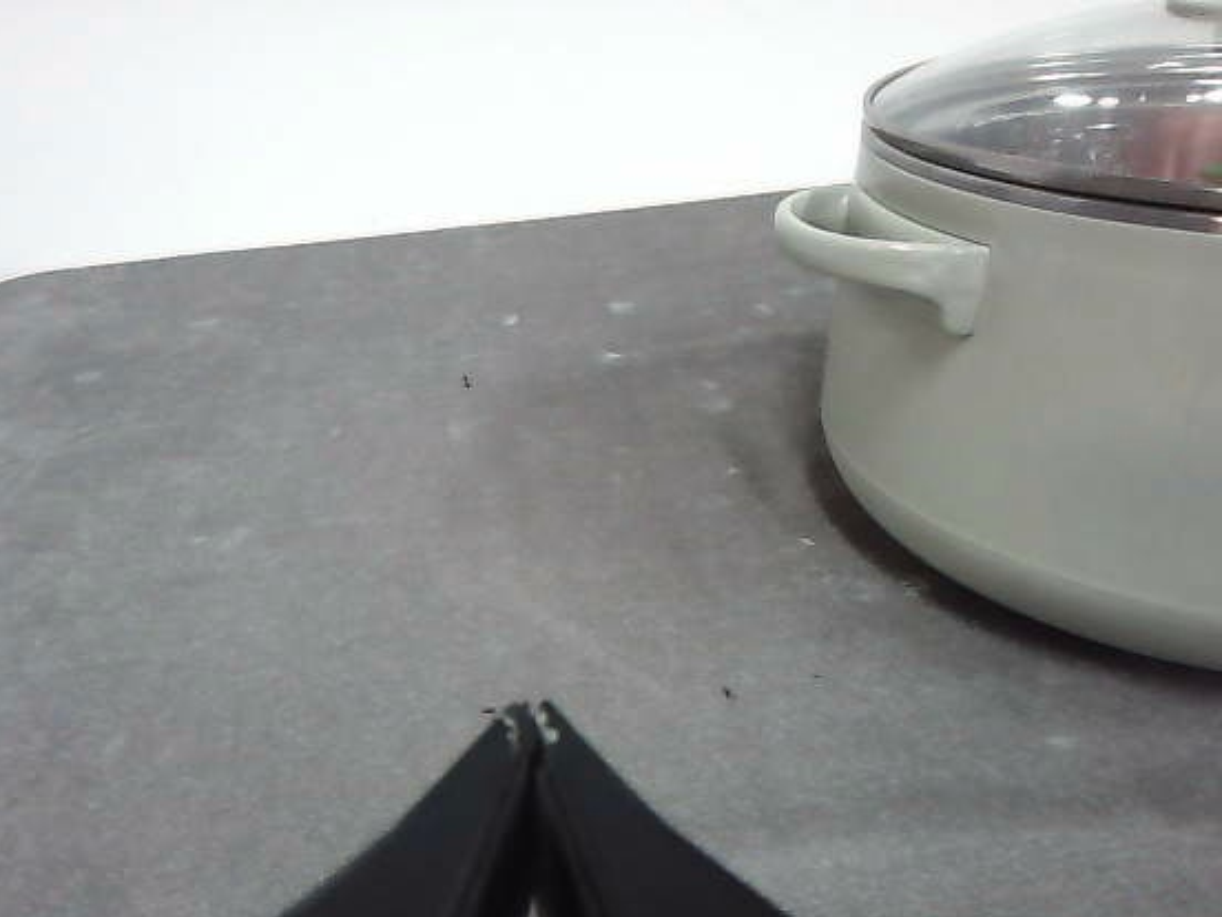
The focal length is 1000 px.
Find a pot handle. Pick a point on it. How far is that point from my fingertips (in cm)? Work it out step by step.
Where the fingertips would meet: at (529, 736), depth ~ 13.3 cm
Pot handle: at (928, 264), depth ~ 26.6 cm
Ahead = object depth - fingertip depth = 26.6 - 13.3 = 13.3 cm
Right of the fingertips ~ 10.5 cm
Down from the fingertips ~ -9.8 cm
Total distance = sqrt(ahead**2 + right**2 + down**2) = sqrt(13.3**2 + 10.5**2 + (-9.8)**2) = 19.6 cm
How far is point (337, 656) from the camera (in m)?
0.338
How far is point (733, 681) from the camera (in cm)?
31.0
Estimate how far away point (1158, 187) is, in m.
0.230
